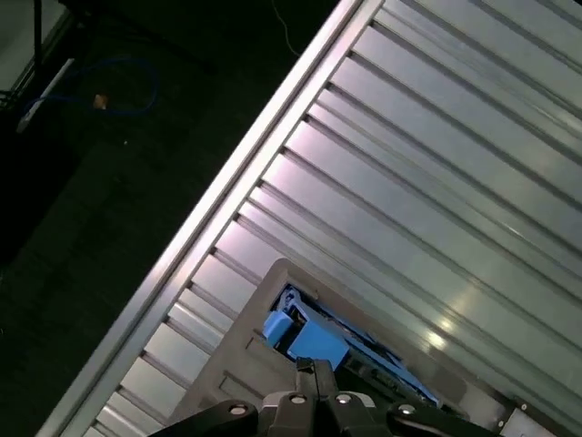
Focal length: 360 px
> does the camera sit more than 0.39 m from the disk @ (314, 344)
Nope
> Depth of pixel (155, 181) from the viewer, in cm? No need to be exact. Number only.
114
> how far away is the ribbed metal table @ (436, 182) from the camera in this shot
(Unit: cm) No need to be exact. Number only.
35
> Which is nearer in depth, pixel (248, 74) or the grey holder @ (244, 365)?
grey holder @ (244, 365)
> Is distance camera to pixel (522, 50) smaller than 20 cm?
Nope
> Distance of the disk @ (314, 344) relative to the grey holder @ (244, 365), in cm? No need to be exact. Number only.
17
